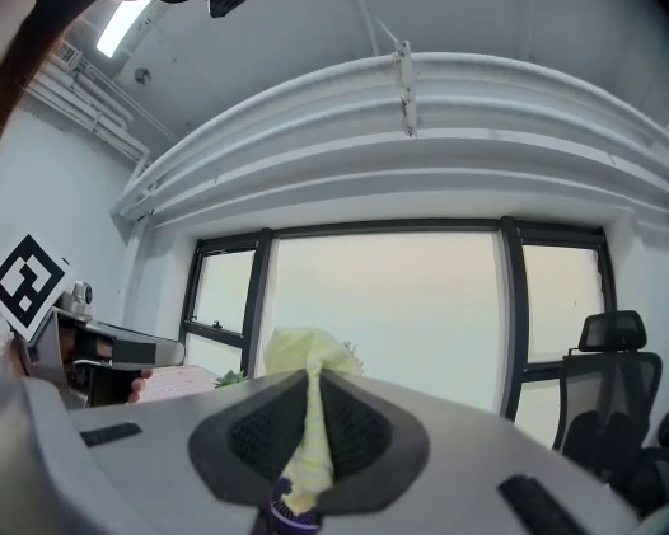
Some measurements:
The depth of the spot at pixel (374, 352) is 42.9 inches.
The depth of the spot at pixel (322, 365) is 4.3 inches.
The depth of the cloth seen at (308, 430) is 3.5 inches.
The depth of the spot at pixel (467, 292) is 40.5 inches.
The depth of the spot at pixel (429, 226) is 45.6 inches.
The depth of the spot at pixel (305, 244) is 57.3 inches.
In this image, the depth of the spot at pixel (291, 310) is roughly 52.8 inches.
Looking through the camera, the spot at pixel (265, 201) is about 48.7 inches away.
